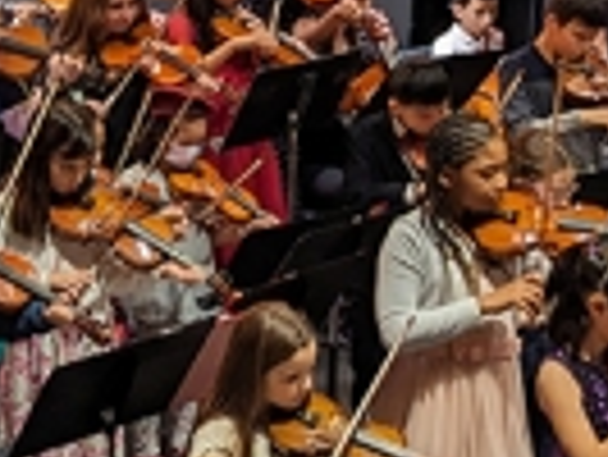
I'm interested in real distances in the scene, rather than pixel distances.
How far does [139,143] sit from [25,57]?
0.40m

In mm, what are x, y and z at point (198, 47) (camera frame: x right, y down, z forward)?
(-310, -532, 7604)

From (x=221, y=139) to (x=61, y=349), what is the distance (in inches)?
60.9

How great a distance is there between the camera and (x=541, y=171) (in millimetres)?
6046

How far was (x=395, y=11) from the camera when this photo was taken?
32.5 ft

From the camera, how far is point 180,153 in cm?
667

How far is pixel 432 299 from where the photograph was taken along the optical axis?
5469 mm

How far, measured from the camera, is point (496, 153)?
18.2 ft

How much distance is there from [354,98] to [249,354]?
9.02 feet

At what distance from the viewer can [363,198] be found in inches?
289

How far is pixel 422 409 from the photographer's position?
548 centimetres

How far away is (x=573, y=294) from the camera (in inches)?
207

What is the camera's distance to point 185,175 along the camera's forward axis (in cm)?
662

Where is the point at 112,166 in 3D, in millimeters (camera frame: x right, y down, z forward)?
(-521, -169, 6998)

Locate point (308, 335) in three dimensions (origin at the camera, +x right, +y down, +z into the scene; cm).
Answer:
(1, 20, 489)
